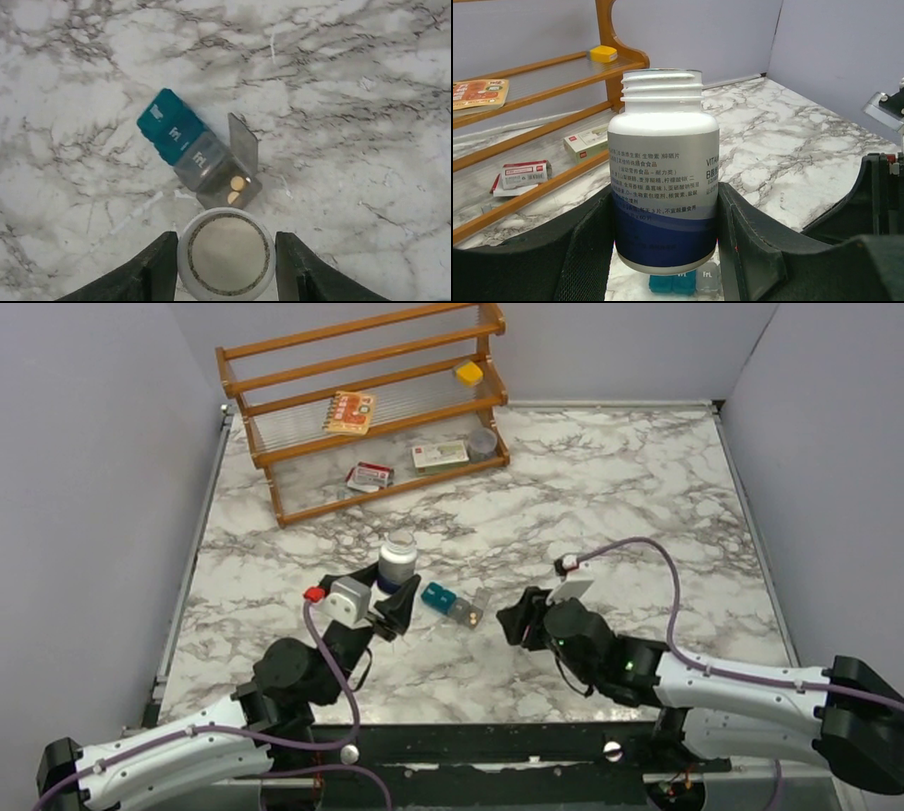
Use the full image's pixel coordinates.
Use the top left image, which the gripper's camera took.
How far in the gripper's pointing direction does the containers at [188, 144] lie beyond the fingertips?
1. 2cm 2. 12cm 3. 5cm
2. 12cm
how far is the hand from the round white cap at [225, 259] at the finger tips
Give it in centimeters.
1cm
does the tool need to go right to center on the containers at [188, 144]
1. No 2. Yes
1. No
